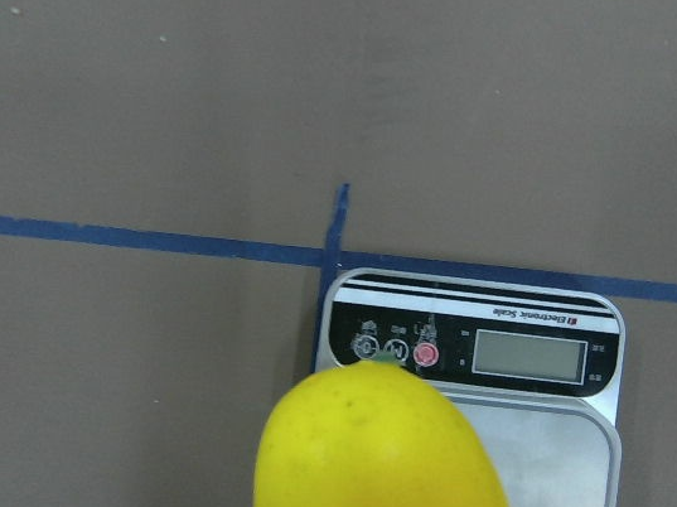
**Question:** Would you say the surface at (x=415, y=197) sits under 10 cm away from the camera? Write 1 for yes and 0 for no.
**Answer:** 0

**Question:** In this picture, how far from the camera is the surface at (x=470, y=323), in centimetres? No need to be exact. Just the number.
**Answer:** 28

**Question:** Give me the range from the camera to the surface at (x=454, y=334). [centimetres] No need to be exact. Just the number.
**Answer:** 28

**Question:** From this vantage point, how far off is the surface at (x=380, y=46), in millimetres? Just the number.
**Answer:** 311

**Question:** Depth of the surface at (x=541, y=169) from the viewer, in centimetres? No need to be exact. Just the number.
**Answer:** 31

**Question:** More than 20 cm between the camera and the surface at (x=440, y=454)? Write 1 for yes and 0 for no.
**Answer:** 0

